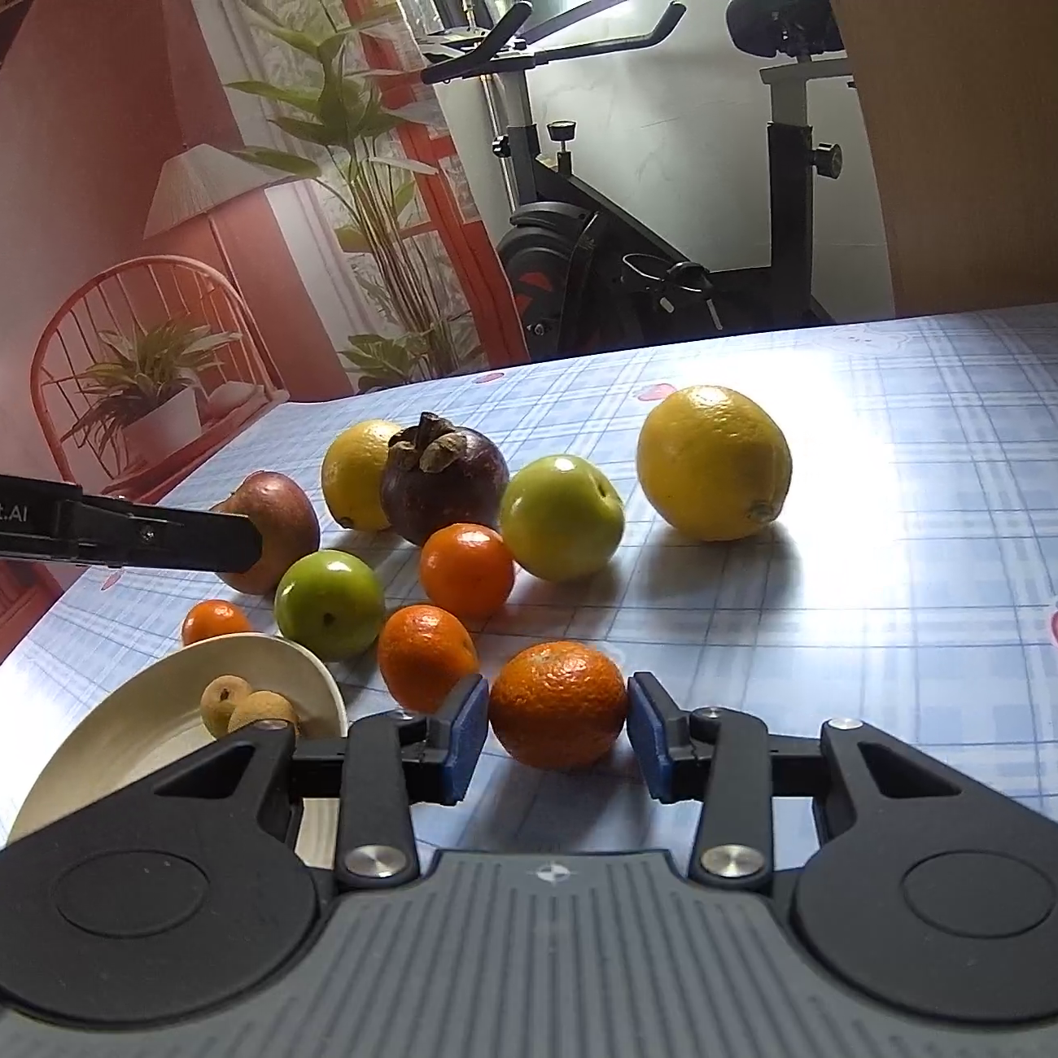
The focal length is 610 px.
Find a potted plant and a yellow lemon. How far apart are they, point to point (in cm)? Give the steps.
Potted plant: at (139, 391), depth ≈ 79.0 cm
Yellow lemon: at (713, 461), depth ≈ 19.7 cm
Difference across the image ≈ 71.8 cm
Depth difference = 79.0 − 19.7 = 59.3 cm
Distance = √(difference across the image² + depth difference²) = √(71.8² + 59.3²) = 93.1 cm
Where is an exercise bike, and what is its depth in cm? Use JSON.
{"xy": [596, 281], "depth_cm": 111.8}
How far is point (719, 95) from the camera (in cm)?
94.5
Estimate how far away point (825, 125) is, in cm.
83.3
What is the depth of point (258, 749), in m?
0.08
